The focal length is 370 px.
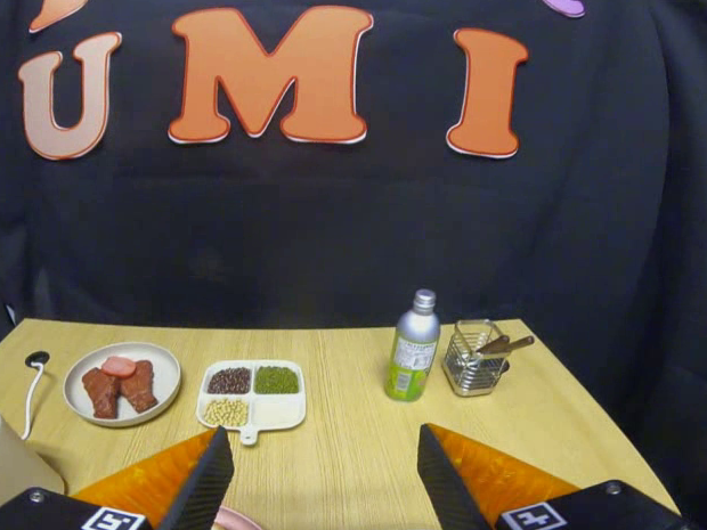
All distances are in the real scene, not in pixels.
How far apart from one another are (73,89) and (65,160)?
184 millimetres

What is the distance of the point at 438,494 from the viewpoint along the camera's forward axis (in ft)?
0.347

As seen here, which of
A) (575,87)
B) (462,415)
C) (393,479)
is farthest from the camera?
(575,87)

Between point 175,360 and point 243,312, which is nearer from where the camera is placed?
point 175,360

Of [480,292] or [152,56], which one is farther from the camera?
[480,292]

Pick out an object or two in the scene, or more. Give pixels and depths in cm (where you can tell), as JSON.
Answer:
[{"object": "white cable", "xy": [29, 417]}, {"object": "wire basket", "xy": [476, 359]}, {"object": "wooden table", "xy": [339, 471], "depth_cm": 39.5}, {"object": "green-labelled bottle", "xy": [414, 345], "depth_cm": 47.9}]

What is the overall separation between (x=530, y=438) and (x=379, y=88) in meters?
0.697

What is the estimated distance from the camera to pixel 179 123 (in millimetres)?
592

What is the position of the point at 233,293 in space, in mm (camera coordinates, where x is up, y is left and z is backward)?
(-68, 255, -763)

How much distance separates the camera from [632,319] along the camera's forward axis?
2.784 feet

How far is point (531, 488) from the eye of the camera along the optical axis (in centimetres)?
8.2

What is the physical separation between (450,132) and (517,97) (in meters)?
0.175

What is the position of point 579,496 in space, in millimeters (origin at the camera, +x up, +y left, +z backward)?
(-68, -62, -66)

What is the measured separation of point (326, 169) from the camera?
2.177 ft

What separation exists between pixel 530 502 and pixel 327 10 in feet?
2.442

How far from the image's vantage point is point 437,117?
2.073 feet

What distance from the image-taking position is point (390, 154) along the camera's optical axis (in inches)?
25.97

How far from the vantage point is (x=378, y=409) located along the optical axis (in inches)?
20.12
